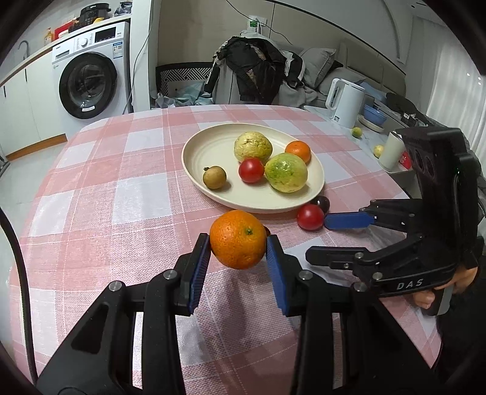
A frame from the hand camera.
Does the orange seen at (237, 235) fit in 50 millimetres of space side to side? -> Yes.
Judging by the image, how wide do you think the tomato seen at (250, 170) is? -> Roughly 32 millimetres.
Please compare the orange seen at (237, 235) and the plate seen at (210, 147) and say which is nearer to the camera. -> The closer one is the orange.
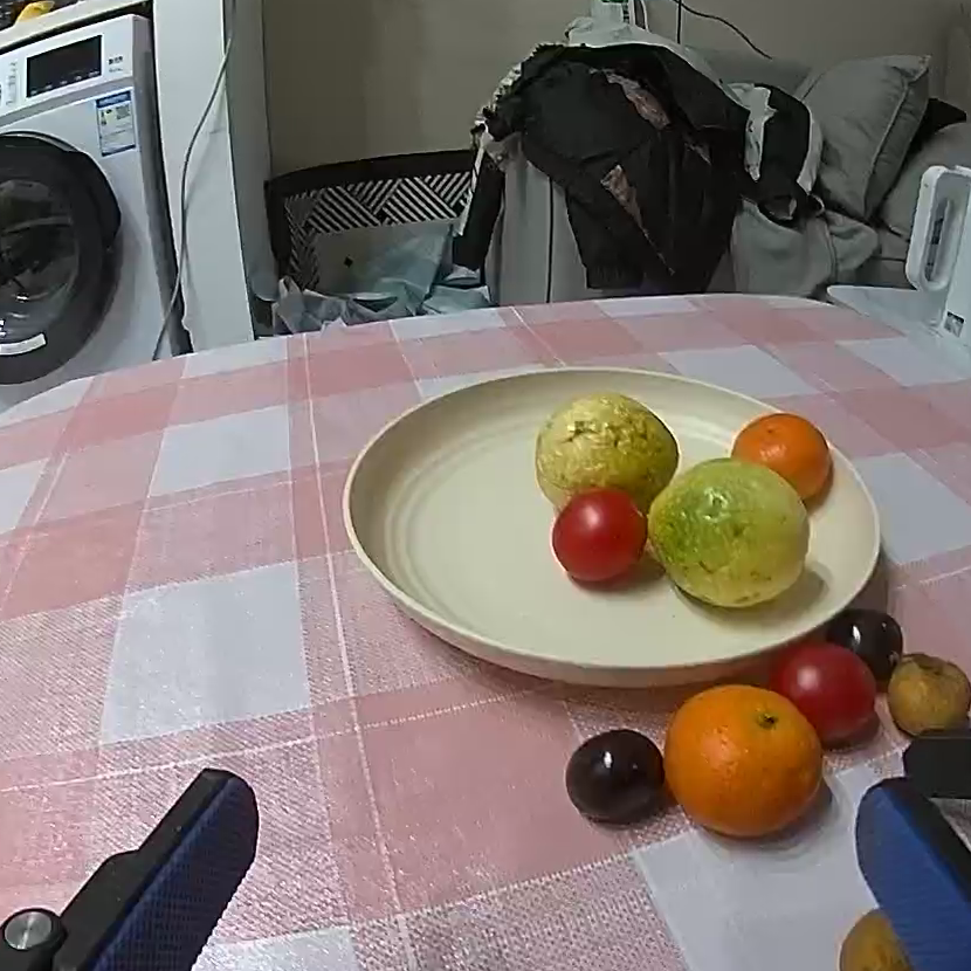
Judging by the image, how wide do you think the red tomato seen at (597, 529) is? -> Roughly 32 millimetres.
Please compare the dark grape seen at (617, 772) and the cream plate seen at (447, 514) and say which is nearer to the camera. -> The closer one is the dark grape.
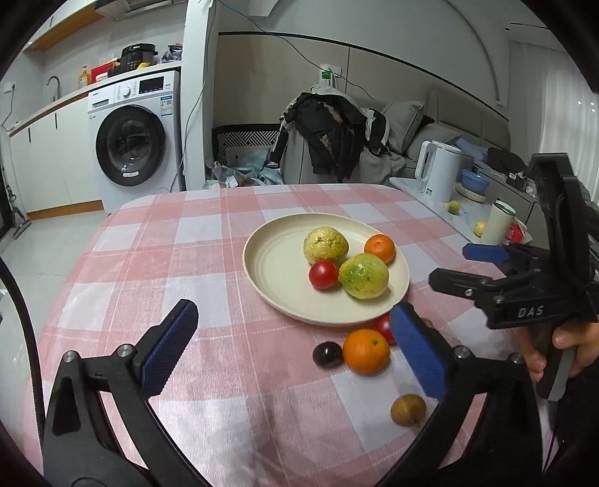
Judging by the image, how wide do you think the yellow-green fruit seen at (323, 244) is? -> Roughly 52 millimetres.
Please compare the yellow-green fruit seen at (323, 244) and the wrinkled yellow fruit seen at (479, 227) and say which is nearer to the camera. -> The closer one is the yellow-green fruit.
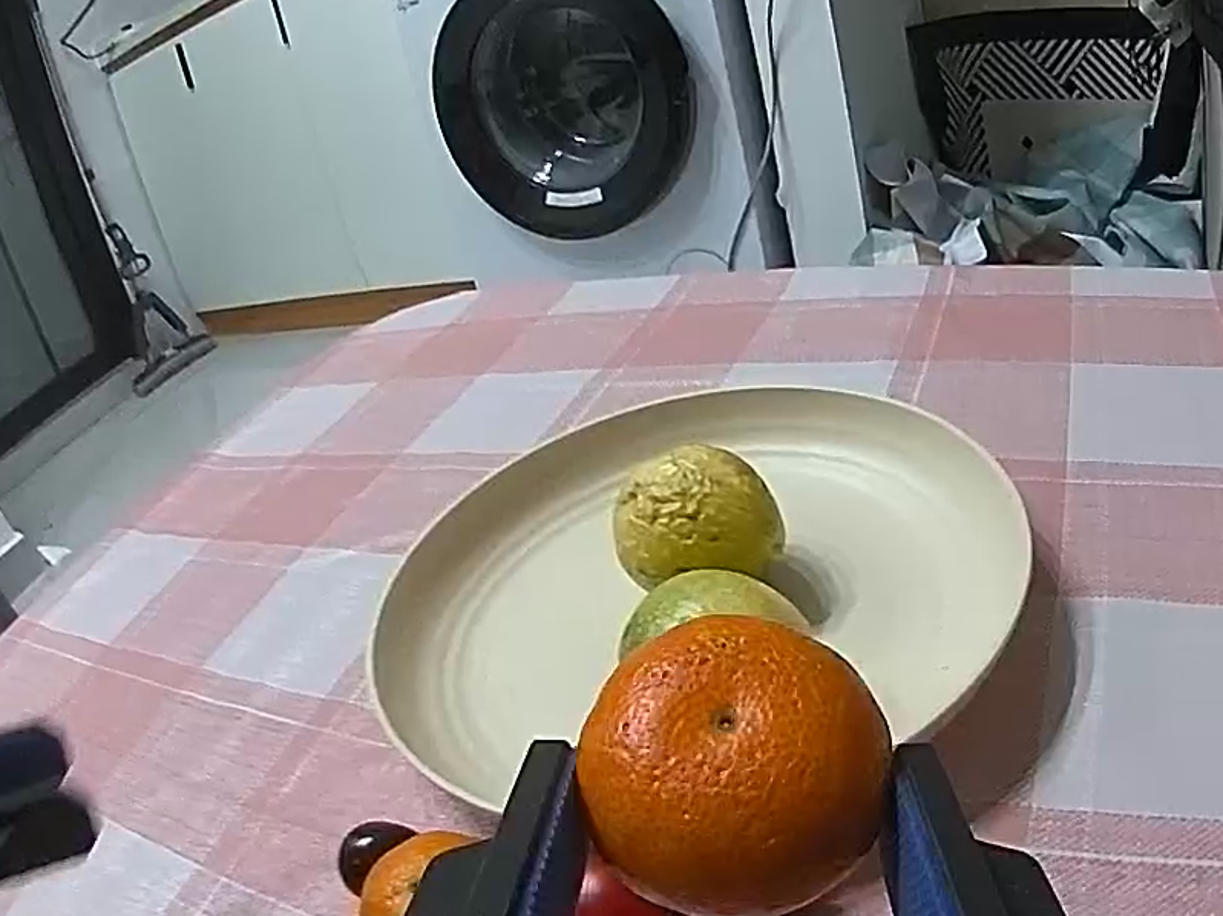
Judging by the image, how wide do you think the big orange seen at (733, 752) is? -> Roughly 36 millimetres.
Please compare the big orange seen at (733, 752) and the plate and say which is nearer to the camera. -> The closer one is the big orange.
